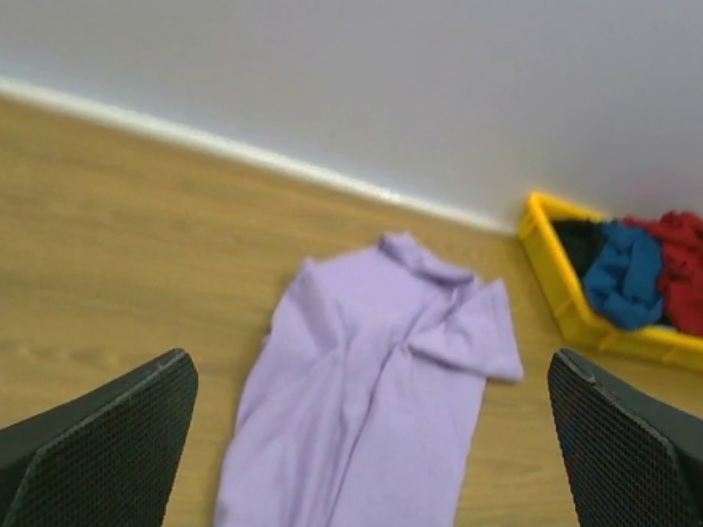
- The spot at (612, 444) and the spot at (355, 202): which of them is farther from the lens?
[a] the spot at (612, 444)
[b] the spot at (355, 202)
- b
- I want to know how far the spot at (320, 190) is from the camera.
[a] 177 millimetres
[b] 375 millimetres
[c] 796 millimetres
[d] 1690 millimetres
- c
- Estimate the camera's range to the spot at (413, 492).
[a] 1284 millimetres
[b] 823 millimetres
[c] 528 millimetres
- c
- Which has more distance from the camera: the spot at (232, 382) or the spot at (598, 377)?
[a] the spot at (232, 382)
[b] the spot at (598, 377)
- a
